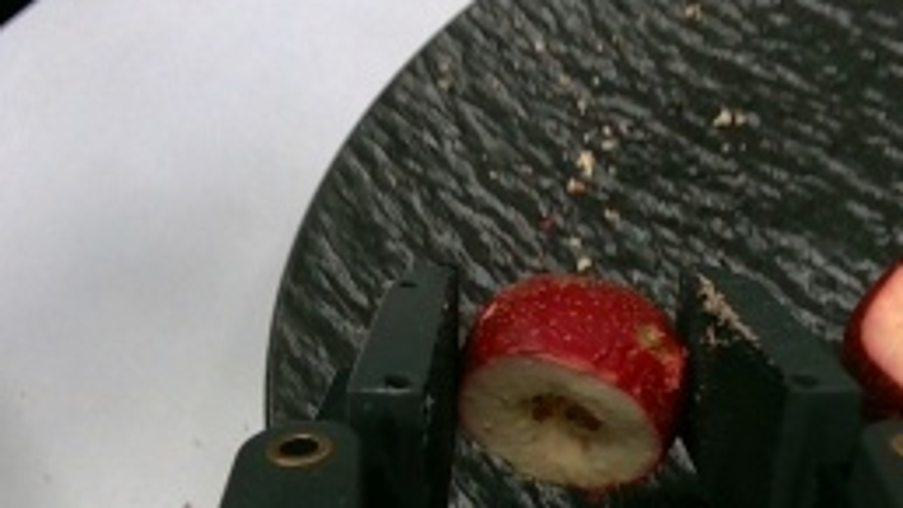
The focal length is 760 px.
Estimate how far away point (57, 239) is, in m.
0.257
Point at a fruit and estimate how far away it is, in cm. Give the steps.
Position in the image: (575, 362)
Opposite edges: (468, 356), (680, 403)
Size in the image = sqrt((680 - 468)^2 + (403 - 356)^2) = 217 px
Real size ≈ 2.5 cm
Depth = focal length * real size / size in the image = 760 * 2.5 / 217 = 8.8 cm
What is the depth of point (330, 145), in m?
0.226
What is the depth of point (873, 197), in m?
0.137
